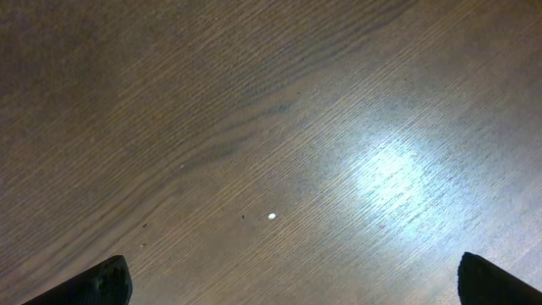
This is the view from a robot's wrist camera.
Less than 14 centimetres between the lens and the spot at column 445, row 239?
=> No.
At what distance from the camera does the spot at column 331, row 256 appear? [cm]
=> 26.5 centimetres, roughly.
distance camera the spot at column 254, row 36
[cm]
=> Looks like 21.4 centimetres.
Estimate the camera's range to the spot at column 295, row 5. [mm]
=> 215 millimetres, roughly.
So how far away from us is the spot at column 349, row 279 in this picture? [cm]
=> 27.5 centimetres, roughly.
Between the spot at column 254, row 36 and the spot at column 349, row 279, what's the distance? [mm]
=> Roughly 214 millimetres in a straight line.
